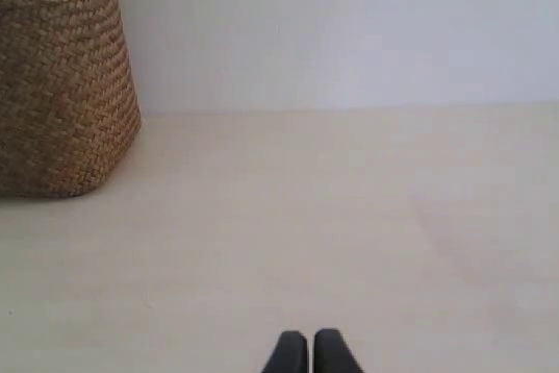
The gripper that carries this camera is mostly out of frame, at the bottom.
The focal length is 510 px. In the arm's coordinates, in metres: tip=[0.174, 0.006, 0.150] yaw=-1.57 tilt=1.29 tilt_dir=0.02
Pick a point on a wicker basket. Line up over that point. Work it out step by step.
Wicker basket: at (55, 99)
Where the gripper would land: below the image
Gap right in the image ≈ -0.217 m
Gap up in the image ≈ 0.335 m
Image right, in the arm's axes = (cos(yaw), sin(yaw)) = (cos(-1.57), sin(-1.57)) = (0.001, -1.000)
Image up, in the arm's axes = (-sin(yaw), cos(yaw)) = (1.000, 0.001)
Move = gap right · image right + gap up · image up = -0.217 · (0.001, -1.000) + 0.335 · (1.000, 0.001) = (0.335, 0.217) m
Goal = tip + move = (0.174, 0.006) + (0.335, 0.217) = (0.509, 0.223) m
Distance to move = √(0.335² + 0.217²) = 0.399 m
Already lined up (within 0.02 m)? 0.399 ≥ 0.02, so no
